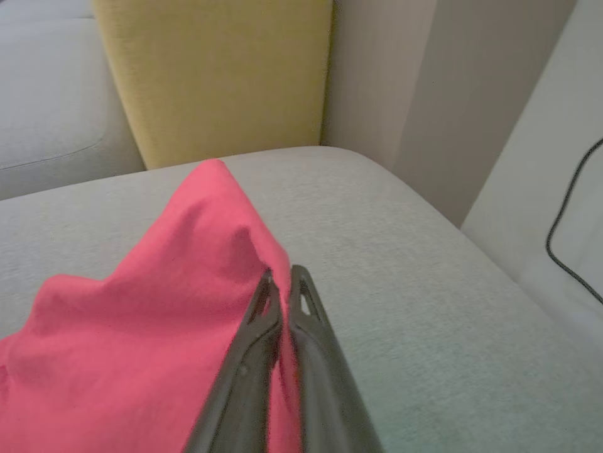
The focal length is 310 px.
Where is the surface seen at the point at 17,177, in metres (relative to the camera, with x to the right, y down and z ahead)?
(-0.420, -0.075, 0.427)

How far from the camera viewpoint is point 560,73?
46.9 centimetres

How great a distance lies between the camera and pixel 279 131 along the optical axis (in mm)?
521

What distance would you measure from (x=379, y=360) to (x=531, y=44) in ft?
1.57

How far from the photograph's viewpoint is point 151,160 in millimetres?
507

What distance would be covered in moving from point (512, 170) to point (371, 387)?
1.740 ft

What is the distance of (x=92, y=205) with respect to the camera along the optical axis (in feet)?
0.98

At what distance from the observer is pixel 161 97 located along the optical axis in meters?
0.42

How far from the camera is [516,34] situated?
412 millimetres

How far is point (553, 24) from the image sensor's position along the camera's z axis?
0.43m

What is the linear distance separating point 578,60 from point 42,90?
2.901 ft

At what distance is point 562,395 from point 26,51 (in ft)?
3.81

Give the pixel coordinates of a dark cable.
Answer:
(567,198)

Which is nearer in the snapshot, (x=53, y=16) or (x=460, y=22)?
(x=460, y=22)

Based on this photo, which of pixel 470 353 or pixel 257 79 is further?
pixel 257 79

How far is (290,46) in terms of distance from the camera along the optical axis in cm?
44.6

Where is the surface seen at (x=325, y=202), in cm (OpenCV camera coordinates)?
(2.5, -2.5, 33.1)

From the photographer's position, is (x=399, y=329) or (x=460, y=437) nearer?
(x=460, y=437)
